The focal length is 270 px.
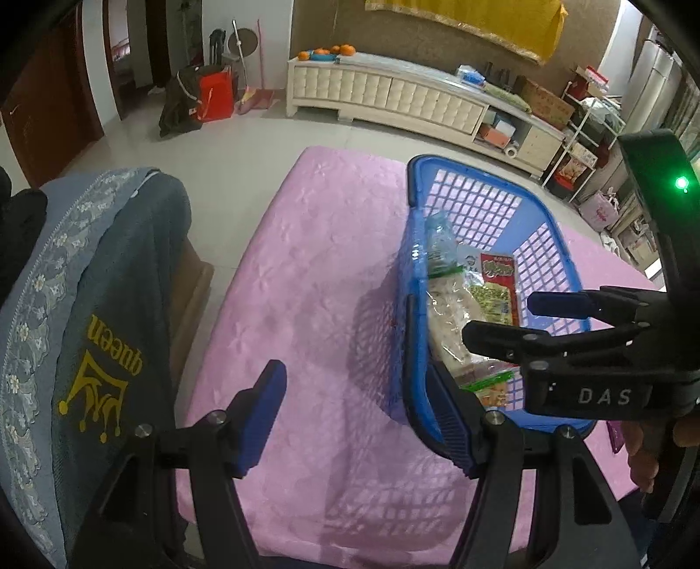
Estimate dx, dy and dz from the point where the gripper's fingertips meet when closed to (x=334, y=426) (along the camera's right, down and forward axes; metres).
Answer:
(-0.018, 0.087, 0.093)

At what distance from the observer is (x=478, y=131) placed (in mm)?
1305

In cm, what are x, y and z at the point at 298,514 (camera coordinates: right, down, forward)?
(-5.0, 19.8, 17.6)

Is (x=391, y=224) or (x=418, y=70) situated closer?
(x=391, y=224)

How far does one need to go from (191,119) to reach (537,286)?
1810 mm

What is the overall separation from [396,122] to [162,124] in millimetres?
1420

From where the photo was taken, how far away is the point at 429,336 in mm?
223

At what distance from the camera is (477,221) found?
0.293 m

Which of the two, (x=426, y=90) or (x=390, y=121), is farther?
(x=390, y=121)

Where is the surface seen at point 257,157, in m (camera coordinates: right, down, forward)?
(-0.462, -0.649, 1.098)

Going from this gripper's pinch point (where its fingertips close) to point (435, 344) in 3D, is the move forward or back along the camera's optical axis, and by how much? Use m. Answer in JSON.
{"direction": "forward", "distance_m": 0.087}

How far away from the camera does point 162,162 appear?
1038 mm

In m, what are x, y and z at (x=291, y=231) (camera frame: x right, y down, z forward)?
(-0.080, -0.079, 0.327)

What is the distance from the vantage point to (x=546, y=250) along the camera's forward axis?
0.236 metres

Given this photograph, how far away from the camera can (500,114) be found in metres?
1.160

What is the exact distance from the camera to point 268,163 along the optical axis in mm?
1084

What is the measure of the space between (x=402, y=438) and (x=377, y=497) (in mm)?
64

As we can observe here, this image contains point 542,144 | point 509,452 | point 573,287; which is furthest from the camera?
point 542,144

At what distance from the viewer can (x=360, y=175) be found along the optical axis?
0.405m

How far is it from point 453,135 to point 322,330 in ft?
5.132

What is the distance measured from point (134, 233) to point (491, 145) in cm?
179.6

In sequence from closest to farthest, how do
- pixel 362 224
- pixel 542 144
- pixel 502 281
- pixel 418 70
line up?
1. pixel 502 281
2. pixel 362 224
3. pixel 418 70
4. pixel 542 144

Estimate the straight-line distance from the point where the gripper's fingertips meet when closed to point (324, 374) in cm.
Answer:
12.7

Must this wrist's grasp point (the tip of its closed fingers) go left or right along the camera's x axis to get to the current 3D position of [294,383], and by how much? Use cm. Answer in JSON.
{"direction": "left", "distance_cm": 5.6}

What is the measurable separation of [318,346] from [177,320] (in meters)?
0.484

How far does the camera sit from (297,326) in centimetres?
26.8

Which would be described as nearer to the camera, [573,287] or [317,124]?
[573,287]
